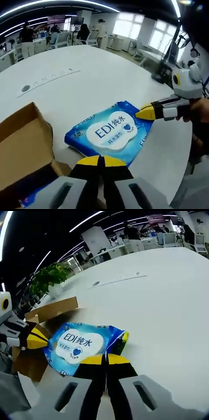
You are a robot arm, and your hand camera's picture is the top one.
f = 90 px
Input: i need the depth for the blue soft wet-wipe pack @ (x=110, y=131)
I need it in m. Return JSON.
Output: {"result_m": 0.163}
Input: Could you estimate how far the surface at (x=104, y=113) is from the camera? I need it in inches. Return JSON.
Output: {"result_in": 7.6}
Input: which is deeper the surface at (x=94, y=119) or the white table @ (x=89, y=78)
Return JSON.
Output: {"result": "white table @ (x=89, y=78)"}
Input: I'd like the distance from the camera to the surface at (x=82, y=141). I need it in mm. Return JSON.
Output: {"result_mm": 142}
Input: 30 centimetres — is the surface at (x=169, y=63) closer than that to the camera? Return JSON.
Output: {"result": false}
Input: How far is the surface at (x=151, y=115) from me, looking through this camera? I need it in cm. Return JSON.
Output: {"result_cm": 17.9}
